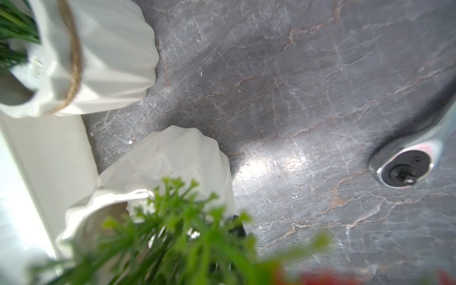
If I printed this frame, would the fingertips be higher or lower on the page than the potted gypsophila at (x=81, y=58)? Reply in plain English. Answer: In the frame, the fingertips appear lower than the potted gypsophila at (x=81, y=58).
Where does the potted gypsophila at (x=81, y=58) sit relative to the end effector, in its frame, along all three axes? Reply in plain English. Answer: That's 78 millimeters to the left, 85 millimeters up and 32 millimeters forward.
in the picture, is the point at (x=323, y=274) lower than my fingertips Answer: Yes.
